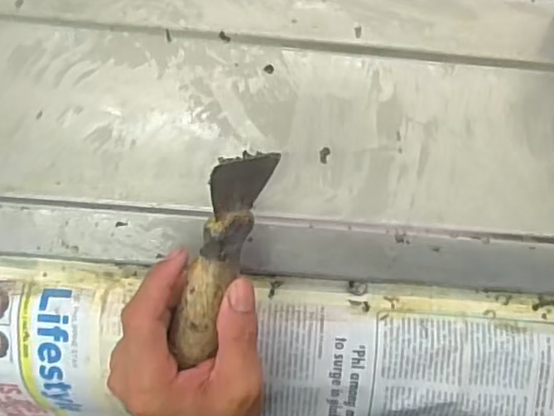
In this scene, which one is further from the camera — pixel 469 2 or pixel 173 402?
pixel 469 2

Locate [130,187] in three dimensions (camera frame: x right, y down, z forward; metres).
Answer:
(-0.094, -0.013, 0.381)

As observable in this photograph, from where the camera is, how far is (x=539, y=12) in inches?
14.14

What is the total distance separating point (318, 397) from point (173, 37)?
0.252 m

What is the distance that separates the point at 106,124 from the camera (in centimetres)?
37.9

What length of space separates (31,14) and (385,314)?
0.294 m

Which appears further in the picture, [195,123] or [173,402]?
[195,123]

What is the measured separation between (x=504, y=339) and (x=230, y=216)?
0.209m

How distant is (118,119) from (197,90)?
54mm

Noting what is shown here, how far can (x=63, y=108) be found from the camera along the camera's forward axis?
377mm

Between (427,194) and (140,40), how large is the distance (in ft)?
0.680

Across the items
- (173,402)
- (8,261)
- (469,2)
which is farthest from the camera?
(8,261)

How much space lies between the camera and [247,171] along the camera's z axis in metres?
0.302

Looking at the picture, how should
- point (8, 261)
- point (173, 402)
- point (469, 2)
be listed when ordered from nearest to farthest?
1. point (173, 402)
2. point (469, 2)
3. point (8, 261)

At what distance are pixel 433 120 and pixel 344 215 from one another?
0.271 feet

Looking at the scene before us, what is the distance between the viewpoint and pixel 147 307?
305 mm

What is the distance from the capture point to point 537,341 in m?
0.382

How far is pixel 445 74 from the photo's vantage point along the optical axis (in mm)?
367

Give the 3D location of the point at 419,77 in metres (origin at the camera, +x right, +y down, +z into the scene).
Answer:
(0.090, -0.082, 0.368)

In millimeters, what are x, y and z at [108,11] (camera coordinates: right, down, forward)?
(-104, -122, 367)

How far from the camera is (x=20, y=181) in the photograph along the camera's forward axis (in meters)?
0.384

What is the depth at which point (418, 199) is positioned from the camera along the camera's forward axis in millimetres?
379
